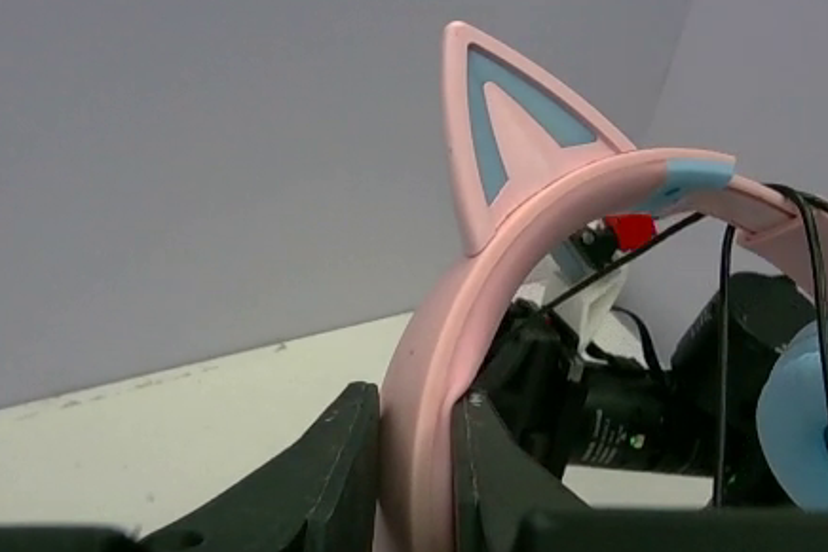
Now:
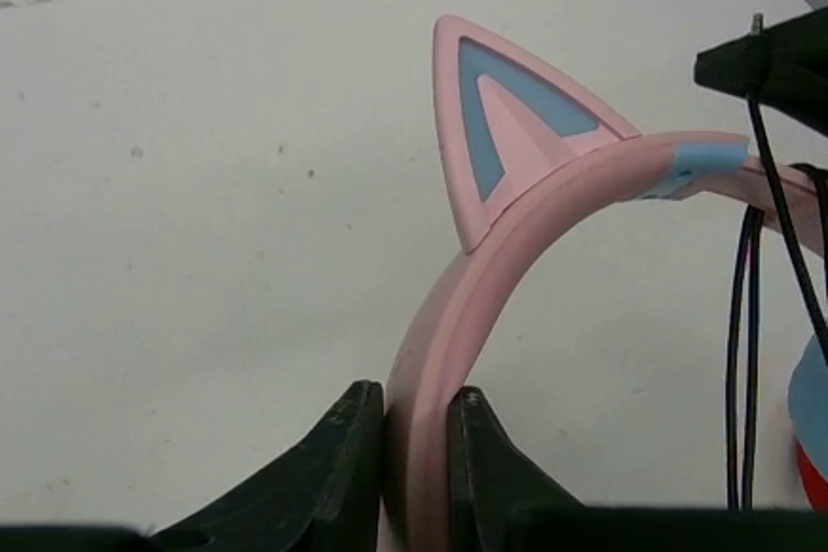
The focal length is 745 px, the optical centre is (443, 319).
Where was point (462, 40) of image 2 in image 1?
moved
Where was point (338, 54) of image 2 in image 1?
[291, 415]
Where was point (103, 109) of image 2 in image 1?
[131, 468]
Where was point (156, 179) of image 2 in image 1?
[163, 514]
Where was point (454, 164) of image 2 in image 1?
moved
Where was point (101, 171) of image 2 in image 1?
[127, 511]
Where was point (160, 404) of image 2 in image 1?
out of view
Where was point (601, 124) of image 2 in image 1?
moved
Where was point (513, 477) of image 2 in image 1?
on the gripper
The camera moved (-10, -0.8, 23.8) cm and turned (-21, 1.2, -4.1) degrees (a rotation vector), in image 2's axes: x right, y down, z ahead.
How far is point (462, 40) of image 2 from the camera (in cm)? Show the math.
In image 1: it moved, so can't triangulate
Estimated depth: about 15.6 cm
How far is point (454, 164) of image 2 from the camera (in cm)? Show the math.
In image 1: it moved, so can't triangulate
Estimated depth: about 14.7 cm
